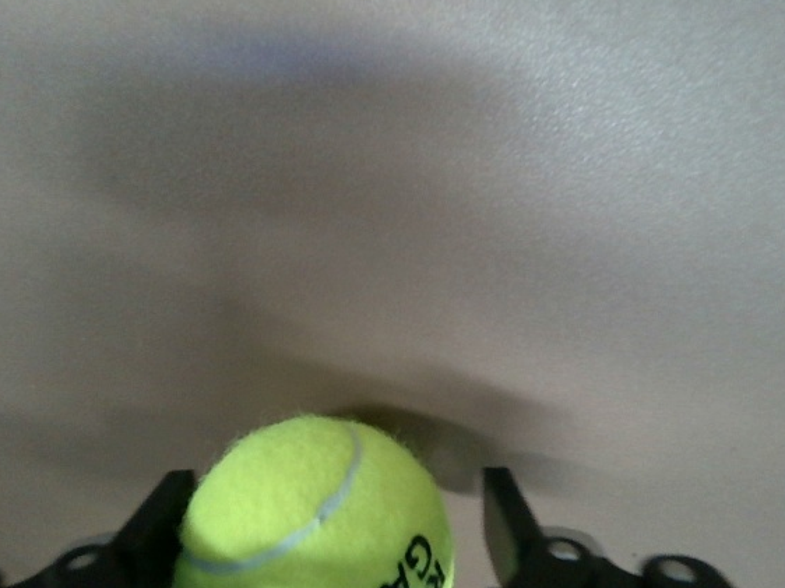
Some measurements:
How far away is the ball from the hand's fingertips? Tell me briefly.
6.5 cm from the fingertips.
